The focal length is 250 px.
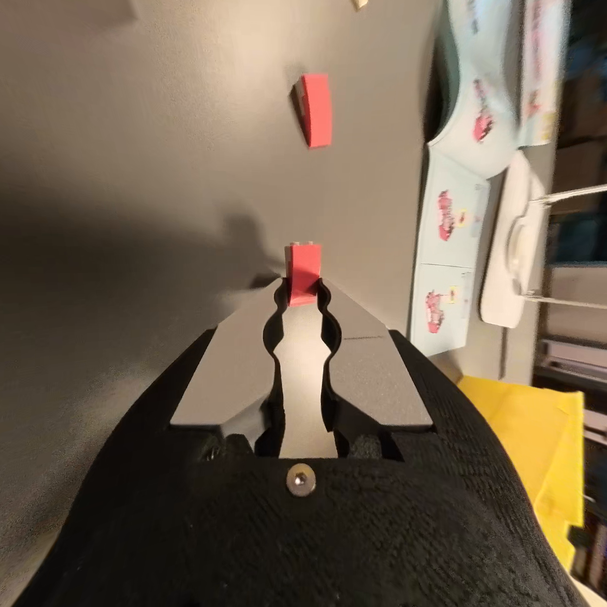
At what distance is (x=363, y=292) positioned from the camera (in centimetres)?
19.8

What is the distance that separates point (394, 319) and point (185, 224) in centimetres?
18.0

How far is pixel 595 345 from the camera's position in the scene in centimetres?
292.0

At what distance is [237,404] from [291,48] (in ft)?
0.597

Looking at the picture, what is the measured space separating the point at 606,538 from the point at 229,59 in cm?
240.6

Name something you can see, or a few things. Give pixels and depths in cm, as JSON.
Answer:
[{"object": "small red plastic toy brick", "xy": [303, 278], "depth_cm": 13.3}, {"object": "grey bench", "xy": [163, 131], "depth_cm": 11.1}]

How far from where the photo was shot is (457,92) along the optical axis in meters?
0.199

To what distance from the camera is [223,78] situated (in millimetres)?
122

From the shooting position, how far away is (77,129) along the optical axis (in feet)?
0.313

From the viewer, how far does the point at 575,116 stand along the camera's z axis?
191.6 centimetres

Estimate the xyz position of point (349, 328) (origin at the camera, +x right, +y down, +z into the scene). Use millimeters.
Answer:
(17, 9, 96)

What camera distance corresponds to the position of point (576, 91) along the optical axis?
1.943m

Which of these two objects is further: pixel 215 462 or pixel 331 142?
pixel 331 142

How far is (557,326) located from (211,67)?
440.5 centimetres

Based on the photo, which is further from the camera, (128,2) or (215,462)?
(128,2)

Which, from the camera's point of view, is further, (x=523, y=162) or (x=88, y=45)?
(x=523, y=162)

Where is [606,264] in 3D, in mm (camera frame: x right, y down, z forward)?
(3197, -412, 2687)

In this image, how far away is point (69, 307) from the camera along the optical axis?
0.101 m
